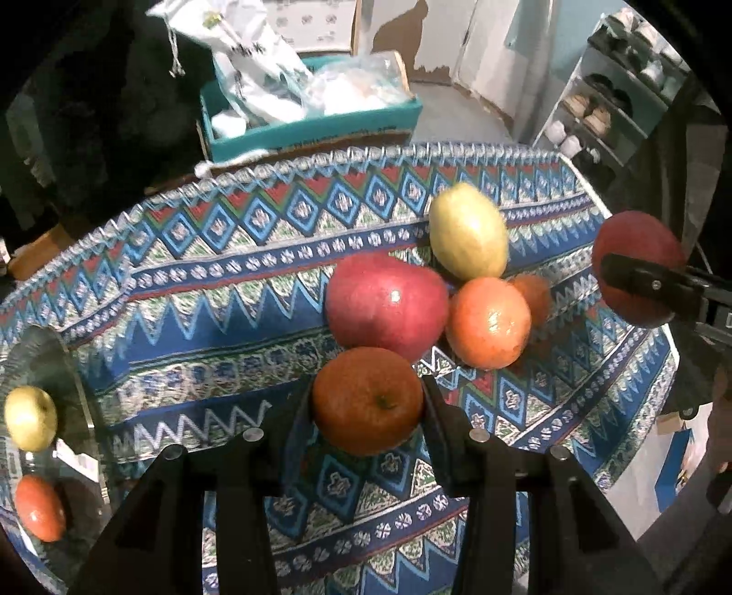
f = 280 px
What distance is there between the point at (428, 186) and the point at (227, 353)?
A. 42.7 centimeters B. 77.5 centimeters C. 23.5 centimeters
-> C
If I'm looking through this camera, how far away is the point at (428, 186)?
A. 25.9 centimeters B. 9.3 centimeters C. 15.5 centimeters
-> A
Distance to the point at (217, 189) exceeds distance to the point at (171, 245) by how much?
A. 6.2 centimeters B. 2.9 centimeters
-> B
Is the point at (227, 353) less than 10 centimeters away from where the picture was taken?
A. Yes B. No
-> B
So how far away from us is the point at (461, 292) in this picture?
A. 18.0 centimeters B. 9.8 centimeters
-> A
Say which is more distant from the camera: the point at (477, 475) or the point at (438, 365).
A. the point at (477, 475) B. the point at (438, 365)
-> B
